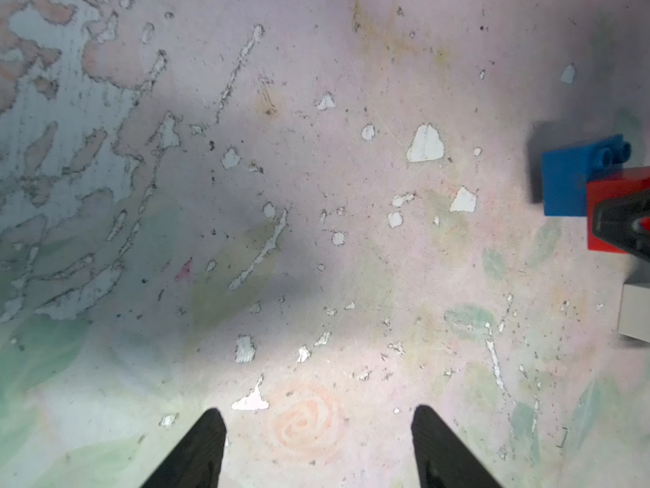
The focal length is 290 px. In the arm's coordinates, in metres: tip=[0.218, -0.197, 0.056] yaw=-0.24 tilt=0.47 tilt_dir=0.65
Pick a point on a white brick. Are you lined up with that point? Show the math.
White brick: pixel (639, 317)
Where the gripper would land: (289, 349)
Offset right in the picture ≈ 0.240 m
Offset up in the picture ≈ -0.009 m (measured in the arm's xy plane; from this camera angle, the point appears above the landing spot)
Picture right, in the arm's axes = (cos(yaw), sin(yaw)) = (cos(-0.24), sin(-0.24)) = (0.971, -0.238)
Picture up, in the arm's axes = (-sin(yaw), cos(yaw)) = (0.238, 0.971)
Move = offset right × picture right + offset up × picture up = 0.240 × (0.971, -0.238) + (-0.009) × (0.238, 0.971) = (0.231, -0.066) m
New position = tip + move = (0.218, -0.197) + (0.231, -0.066) = (0.449, -0.263) m
Distance to move = √(0.231² + (-0.066)²) = 0.240 m
Lined up (within 0.02 m)? 0.240 ≥ 0.02, so no
